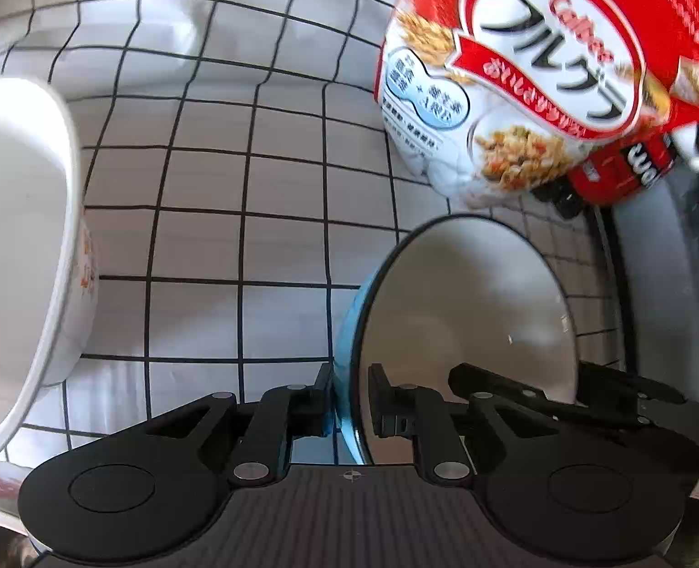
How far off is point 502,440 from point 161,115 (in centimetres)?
22.9

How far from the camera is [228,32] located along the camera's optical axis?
5.98 inches

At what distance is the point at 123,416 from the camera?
0.423 feet

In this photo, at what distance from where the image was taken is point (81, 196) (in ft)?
0.247

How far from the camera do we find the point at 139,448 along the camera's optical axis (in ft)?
0.191

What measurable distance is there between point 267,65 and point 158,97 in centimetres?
7.3

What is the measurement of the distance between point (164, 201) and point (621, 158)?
0.331 meters

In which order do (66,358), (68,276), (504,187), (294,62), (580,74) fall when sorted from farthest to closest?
1. (504,187)
2. (294,62)
3. (580,74)
4. (66,358)
5. (68,276)

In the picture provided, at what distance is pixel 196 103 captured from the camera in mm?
178

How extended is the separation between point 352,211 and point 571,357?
15.5 cm

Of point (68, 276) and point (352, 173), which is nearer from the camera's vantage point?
point (68, 276)

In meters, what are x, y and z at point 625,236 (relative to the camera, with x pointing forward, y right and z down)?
(0.291, 0.316, -0.056)

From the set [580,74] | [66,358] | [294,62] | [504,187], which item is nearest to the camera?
[66,358]

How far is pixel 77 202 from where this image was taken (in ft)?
0.239

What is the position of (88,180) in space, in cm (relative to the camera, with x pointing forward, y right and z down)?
(14.3, -14.6, -5.9)

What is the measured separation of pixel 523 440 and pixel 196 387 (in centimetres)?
14.2

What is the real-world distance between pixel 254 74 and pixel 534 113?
0.575 feet

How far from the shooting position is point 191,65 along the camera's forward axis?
15.6 cm

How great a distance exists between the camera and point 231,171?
17.9 cm

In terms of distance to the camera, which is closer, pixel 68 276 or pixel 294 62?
pixel 68 276

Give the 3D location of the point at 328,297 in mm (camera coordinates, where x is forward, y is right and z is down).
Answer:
(186, -11, 7)

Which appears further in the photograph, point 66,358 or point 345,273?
point 345,273

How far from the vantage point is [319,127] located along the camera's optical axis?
21.0cm
